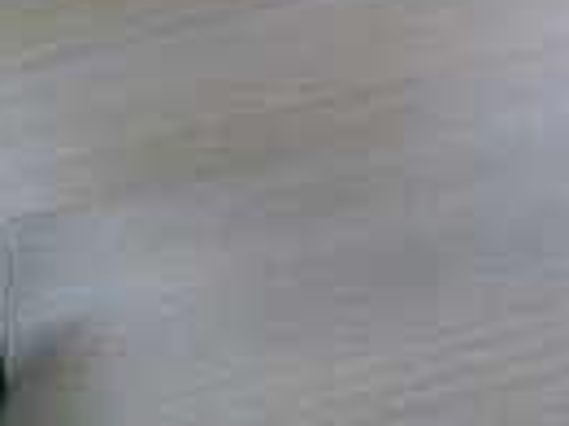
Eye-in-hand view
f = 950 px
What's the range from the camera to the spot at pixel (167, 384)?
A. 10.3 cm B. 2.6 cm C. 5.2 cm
A
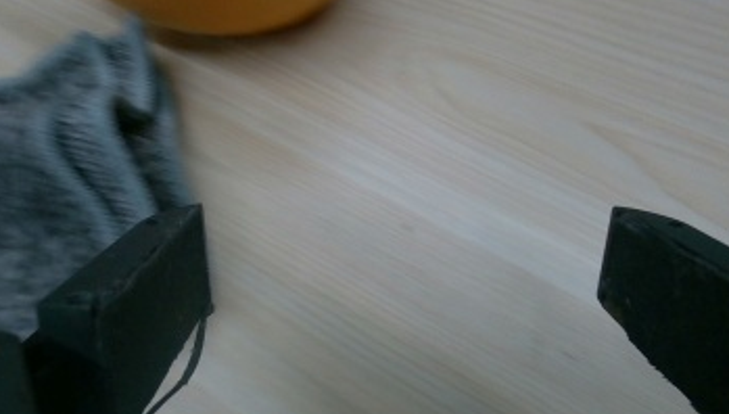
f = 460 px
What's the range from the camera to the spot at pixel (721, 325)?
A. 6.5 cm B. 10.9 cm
A
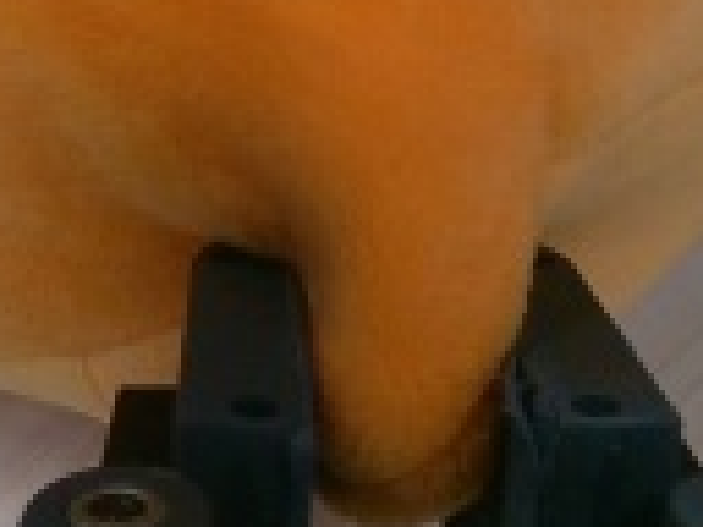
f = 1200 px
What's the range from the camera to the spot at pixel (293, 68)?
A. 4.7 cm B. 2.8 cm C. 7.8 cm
C
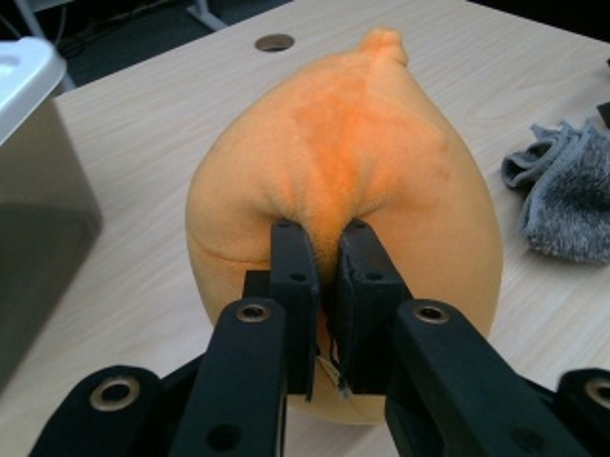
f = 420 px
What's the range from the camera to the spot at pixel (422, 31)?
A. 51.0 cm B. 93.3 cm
A
